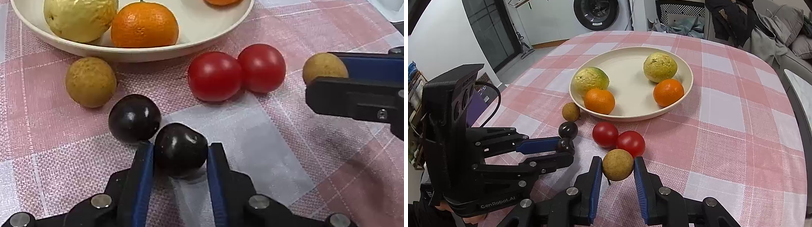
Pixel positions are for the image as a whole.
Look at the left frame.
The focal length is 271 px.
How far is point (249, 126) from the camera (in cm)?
15.5
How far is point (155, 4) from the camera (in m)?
0.155
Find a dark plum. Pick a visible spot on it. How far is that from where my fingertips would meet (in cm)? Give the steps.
Where the fingertips would meet: at (180, 150), depth ≈ 13.1 cm
Dark plum: at (180, 150), depth ≈ 11.6 cm
Forward = object depth - fingertip depth = 11.6 - 13.1 = -1.5 cm
Right of the fingertips ≈ 0.0 cm
Down from the fingertips ≈ -0.4 cm
Total distance = √(forward² + right² + down²) = √((-1.5)² + 0.0² + (-0.4)²) = 1.6 cm
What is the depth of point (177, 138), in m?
0.118
